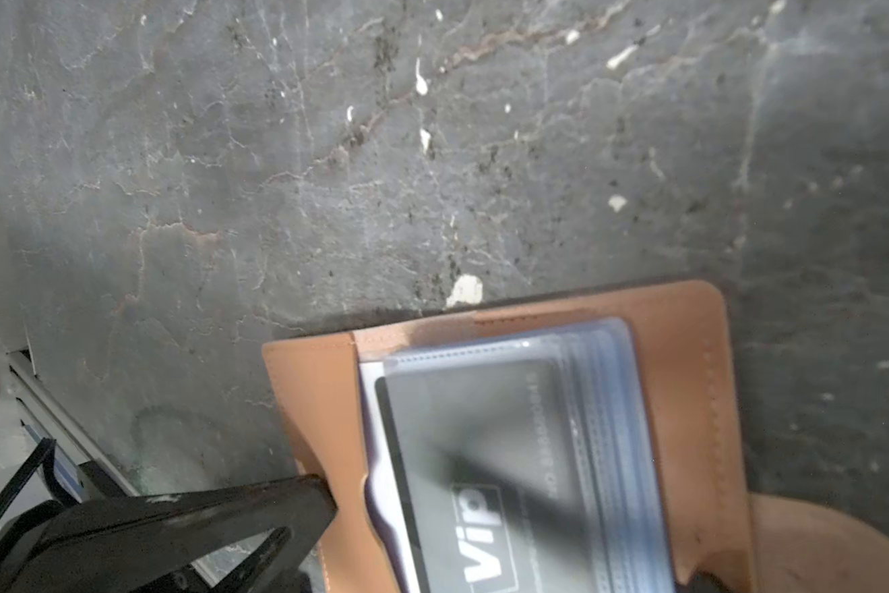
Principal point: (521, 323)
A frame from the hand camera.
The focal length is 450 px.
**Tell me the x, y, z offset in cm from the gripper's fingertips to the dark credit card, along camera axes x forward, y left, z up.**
(1.2, 0.4, 2.9)

